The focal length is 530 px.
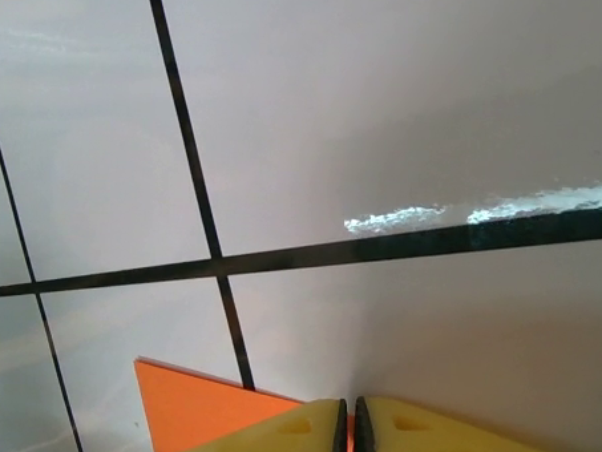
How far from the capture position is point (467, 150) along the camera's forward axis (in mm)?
70

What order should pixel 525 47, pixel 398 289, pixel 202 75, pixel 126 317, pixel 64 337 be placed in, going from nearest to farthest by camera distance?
pixel 525 47, pixel 398 289, pixel 202 75, pixel 126 317, pixel 64 337

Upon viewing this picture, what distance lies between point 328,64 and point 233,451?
0.06 meters

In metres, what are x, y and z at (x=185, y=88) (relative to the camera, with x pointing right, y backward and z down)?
(-0.023, -0.108, -0.028)

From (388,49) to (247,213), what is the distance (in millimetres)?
42

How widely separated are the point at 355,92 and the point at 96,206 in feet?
0.29

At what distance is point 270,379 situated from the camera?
0.356 ft

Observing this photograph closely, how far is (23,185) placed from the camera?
170 mm

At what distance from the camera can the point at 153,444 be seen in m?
0.15

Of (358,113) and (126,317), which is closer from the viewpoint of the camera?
(358,113)

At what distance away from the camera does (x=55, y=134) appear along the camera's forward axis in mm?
149

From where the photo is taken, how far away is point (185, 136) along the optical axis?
0.11 meters

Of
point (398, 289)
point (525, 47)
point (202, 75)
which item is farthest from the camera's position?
point (202, 75)

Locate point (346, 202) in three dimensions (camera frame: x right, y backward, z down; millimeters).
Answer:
(8, -86, -4)

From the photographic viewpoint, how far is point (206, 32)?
0.330 ft

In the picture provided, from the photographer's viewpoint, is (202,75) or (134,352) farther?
(134,352)

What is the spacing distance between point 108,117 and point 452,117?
0.09 meters

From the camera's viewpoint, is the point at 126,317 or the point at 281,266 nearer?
the point at 281,266

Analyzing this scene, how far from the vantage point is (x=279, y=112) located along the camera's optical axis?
0.302 ft

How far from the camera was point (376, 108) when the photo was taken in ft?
0.26

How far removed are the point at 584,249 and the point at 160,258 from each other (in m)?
0.09

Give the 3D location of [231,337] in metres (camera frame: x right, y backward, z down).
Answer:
(-0.015, -0.114, 0.024)

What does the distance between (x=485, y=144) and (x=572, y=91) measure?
0.01 meters
